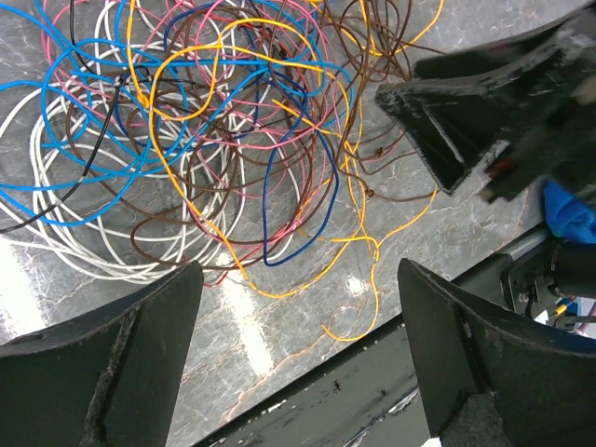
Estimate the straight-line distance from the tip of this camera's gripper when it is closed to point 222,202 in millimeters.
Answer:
100

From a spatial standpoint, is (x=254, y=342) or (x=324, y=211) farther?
(x=324, y=211)

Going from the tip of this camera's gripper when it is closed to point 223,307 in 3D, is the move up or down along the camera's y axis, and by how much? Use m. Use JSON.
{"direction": "down", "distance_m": 0.036}

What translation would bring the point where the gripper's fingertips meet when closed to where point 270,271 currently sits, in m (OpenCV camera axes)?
(-0.022, 0.014, 0.109)

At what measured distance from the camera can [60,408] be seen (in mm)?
63

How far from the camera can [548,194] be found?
419 millimetres

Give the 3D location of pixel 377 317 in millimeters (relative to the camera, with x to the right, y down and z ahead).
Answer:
(62, 78, 307)

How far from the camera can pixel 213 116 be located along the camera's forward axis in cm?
21.0

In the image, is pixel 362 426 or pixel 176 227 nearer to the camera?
pixel 176 227

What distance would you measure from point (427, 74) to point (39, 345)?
0.247m

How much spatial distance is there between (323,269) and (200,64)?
0.164 meters

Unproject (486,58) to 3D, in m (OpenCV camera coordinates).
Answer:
(0.103, -0.094, 0.203)

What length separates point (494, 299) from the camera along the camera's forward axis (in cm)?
38.4

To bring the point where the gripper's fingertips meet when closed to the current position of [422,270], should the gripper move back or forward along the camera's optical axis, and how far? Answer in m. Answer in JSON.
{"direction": "back", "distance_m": 0.022}

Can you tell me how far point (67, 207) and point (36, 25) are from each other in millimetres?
97

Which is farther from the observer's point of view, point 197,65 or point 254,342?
point 254,342

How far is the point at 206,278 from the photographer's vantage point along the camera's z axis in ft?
0.771

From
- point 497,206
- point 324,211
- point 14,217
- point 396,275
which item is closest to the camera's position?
point 14,217

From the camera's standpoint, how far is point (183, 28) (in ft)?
0.741

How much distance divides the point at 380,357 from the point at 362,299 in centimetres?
5.4

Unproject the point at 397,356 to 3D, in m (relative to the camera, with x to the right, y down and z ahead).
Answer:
(0.082, 0.115, 0.316)

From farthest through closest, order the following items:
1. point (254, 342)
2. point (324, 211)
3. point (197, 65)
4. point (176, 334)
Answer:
point (324, 211) → point (254, 342) → point (197, 65) → point (176, 334)

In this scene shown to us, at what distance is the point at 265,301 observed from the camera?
25.6cm

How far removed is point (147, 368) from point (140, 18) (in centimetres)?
20.7

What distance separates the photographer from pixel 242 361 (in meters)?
0.248

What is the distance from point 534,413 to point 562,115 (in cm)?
13.3

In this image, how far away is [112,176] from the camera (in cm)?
19.2
